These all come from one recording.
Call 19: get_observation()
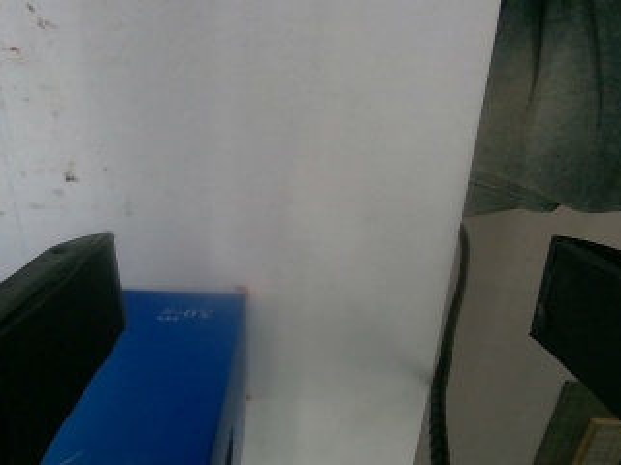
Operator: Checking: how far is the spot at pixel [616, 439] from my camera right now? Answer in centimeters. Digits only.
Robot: 120.6
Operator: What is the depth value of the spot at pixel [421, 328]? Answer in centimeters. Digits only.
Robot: 31.6
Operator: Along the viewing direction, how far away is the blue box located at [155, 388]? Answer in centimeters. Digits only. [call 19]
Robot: 20.4
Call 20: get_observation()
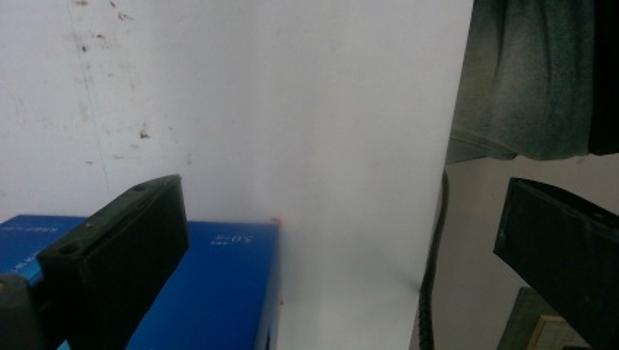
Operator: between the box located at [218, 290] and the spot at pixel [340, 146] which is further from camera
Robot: spot at pixel [340, 146]
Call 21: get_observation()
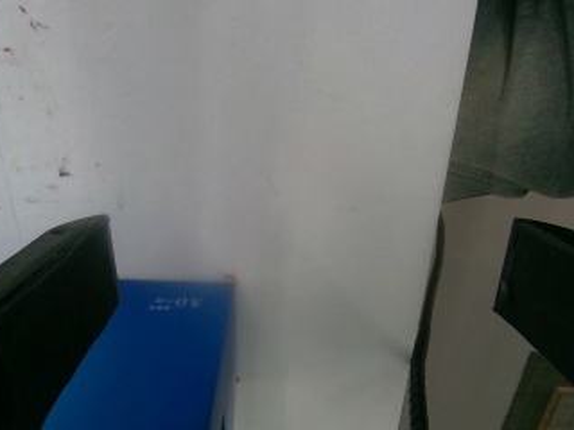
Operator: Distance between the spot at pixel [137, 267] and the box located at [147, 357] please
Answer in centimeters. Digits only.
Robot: 8.9
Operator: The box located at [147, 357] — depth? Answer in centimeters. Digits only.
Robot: 20.8
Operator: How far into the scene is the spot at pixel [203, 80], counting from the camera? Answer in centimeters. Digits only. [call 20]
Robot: 25.1
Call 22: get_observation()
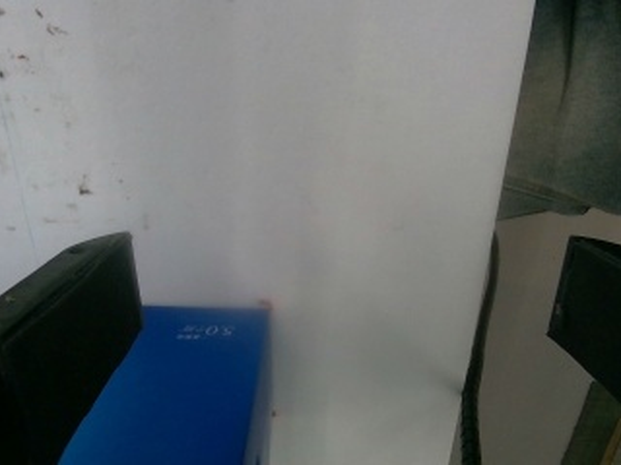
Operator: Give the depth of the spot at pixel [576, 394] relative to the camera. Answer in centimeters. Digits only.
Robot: 113.7
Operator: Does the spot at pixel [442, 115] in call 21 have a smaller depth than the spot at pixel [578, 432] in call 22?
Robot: Yes.
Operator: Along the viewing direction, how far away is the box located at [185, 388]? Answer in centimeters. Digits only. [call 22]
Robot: 21.2
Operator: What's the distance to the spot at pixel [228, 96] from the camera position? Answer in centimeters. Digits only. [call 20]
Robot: 25.5
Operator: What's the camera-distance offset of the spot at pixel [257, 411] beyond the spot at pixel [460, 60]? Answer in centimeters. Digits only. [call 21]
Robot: 9.1
